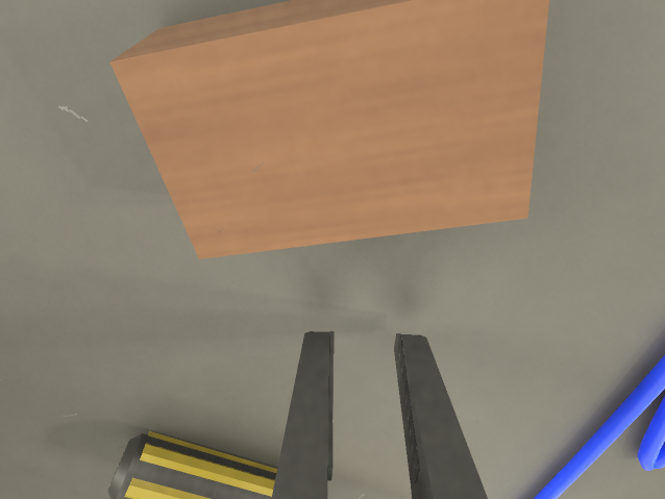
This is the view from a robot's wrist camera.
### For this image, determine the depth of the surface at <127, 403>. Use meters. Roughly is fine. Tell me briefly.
About 0.14m from the camera.

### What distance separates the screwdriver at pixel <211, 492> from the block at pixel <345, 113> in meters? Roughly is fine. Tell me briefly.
0.13m

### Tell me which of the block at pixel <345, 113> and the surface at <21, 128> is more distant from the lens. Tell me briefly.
Probably the surface at <21, 128>.

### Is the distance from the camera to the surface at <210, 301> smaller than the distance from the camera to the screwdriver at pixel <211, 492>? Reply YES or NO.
YES.

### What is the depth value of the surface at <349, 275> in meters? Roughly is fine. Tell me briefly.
Looks like 0.11m.

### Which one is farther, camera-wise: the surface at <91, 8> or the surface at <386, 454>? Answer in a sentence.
The surface at <386, 454> is more distant.

